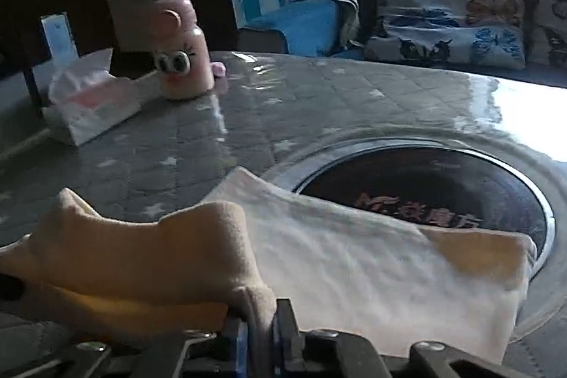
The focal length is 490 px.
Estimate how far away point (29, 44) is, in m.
3.89
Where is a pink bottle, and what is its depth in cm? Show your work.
Pixel: (179, 43)
Endpoints: (153, 54), (205, 41)
Size in the image = √((205 − 153)² + (54 − 41)²) = 54 px
Real size ≈ 8.0 cm
Distance = focal length × real size ÷ size in the image = 490 × 8.0 ÷ 54 = 72.6 cm
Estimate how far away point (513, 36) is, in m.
1.54
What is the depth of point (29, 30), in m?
3.84
